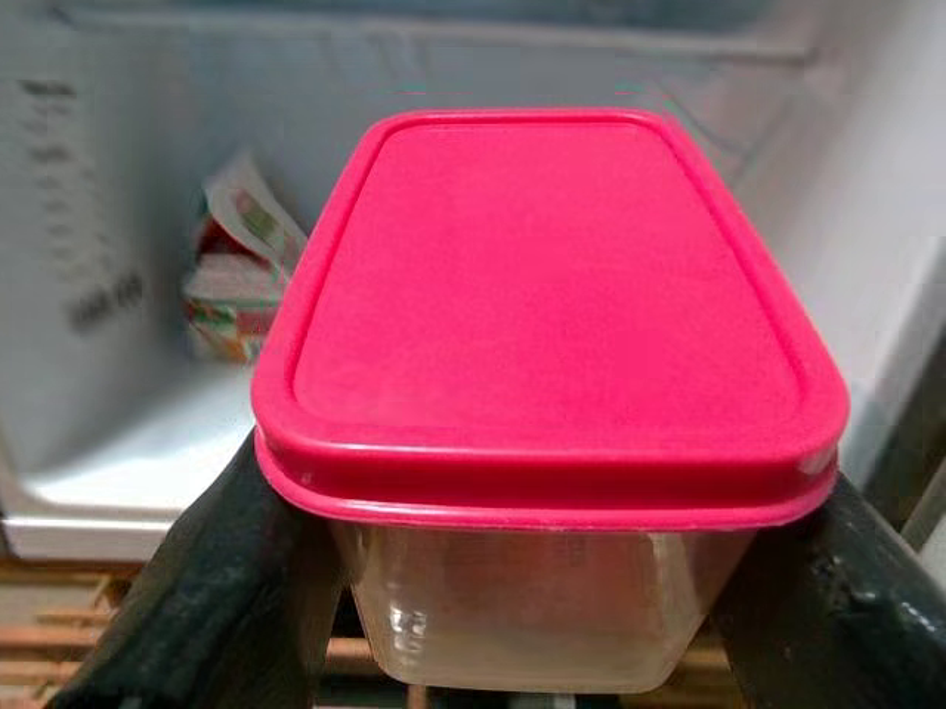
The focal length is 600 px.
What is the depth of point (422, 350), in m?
0.067
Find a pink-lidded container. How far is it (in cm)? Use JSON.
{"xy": [547, 380], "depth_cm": 6.3}
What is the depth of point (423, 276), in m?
0.076
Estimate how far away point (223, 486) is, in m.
0.063
